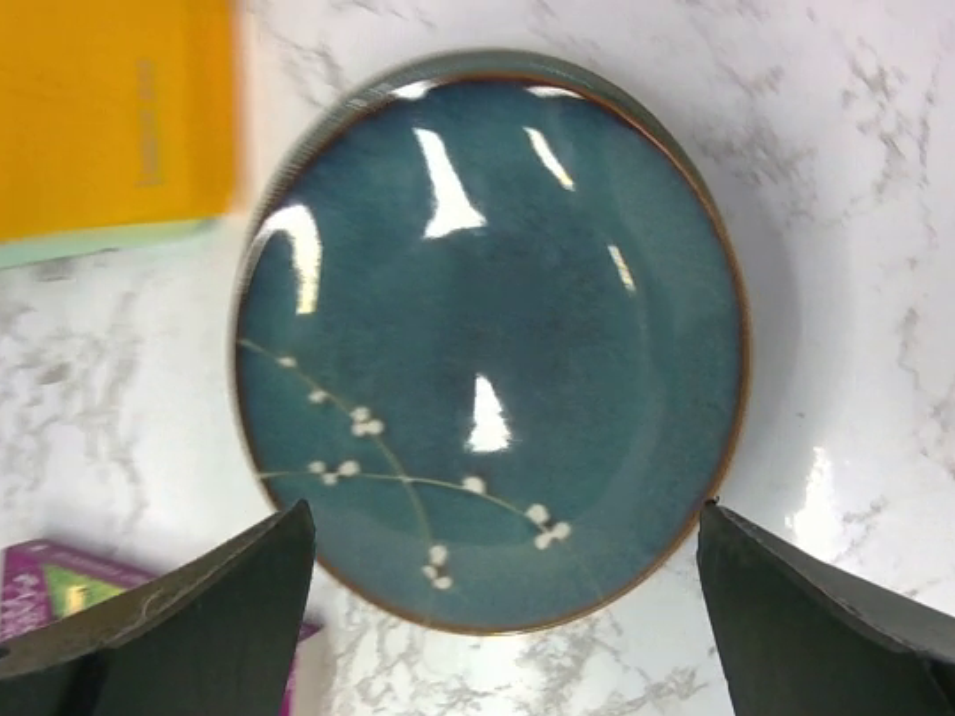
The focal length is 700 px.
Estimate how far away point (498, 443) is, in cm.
28.2
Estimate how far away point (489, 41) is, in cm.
29.1
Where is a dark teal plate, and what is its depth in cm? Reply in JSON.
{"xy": [493, 323], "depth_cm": 28.0}
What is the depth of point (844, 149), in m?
0.251
